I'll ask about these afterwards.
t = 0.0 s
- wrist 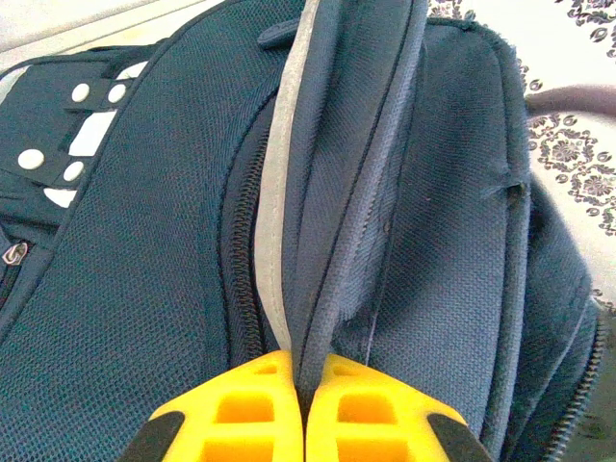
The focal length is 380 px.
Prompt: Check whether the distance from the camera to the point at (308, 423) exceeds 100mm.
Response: No

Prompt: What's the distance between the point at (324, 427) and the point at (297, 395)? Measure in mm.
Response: 12

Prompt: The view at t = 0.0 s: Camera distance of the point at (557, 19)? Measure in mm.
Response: 405

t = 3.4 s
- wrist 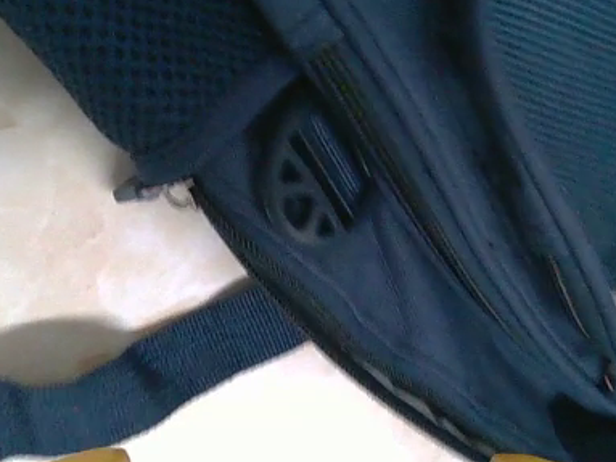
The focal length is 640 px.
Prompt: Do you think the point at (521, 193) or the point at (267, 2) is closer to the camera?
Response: point at (267, 2)

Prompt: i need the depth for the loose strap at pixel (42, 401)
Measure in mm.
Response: 163

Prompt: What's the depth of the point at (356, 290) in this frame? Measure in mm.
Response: 157

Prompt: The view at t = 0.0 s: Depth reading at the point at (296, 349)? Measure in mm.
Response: 79

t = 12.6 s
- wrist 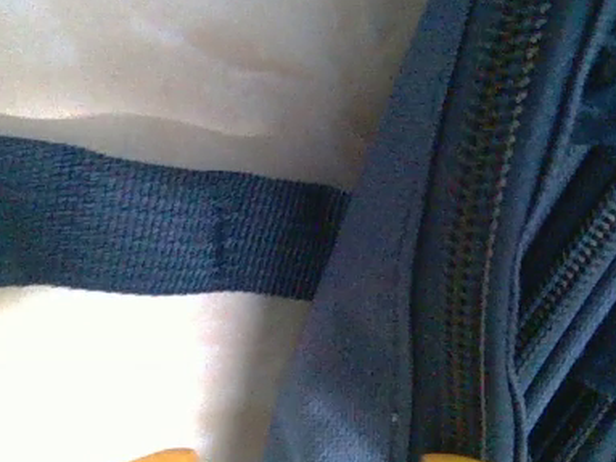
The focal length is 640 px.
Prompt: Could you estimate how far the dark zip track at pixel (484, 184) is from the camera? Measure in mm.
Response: 85

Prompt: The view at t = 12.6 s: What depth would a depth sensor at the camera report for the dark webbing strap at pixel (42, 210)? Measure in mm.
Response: 96

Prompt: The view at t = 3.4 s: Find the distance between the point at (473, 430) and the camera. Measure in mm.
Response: 181

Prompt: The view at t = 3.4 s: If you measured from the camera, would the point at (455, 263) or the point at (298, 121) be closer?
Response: point at (298, 121)

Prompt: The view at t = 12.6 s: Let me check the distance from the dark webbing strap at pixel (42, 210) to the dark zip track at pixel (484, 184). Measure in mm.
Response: 65

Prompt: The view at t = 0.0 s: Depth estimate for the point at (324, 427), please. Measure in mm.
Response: 60

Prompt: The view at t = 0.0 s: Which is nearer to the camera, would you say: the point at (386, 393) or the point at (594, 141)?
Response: point at (386, 393)

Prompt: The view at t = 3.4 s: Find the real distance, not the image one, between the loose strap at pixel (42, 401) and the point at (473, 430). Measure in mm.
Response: 119

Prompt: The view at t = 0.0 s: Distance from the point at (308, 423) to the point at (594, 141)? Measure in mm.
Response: 534

